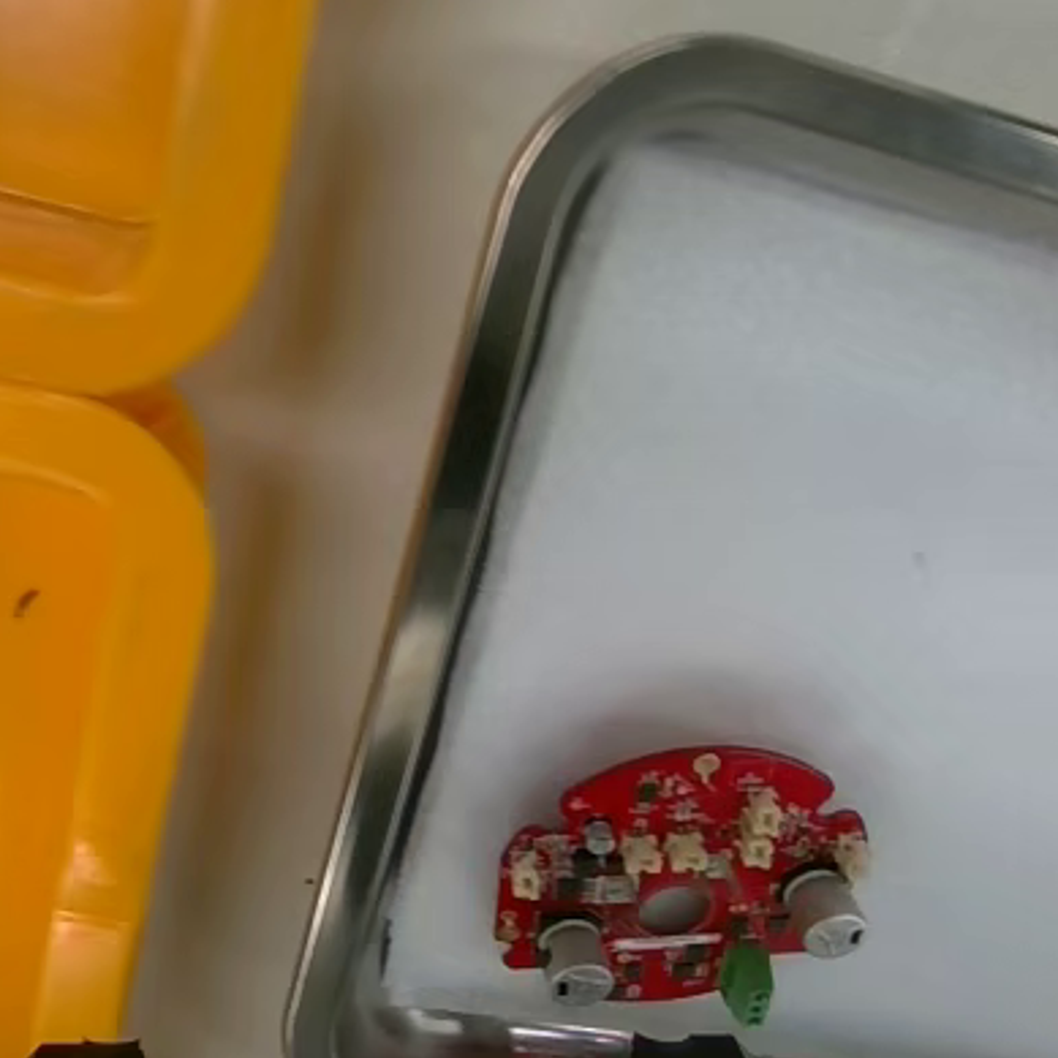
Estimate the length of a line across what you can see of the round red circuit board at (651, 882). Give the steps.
True size ≈ 8.6 cm
Opposite edges: (504, 946), (821, 810)
Apparent size = sqrt((821 - 504)^2 + (946 - 810)^2) = 345 px
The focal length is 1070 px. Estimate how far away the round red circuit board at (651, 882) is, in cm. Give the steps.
Distance = focal length * true size / apparent size = 1070 * 8.6 / 345 = 26.7 cm
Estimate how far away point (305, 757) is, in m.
0.259
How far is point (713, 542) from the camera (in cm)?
24.4
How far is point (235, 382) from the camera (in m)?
0.226
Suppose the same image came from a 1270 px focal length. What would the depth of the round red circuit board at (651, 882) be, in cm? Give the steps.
Distance = focal length * true size / apparent size = 1270 * 8.6 / 345 = 31.7 cm
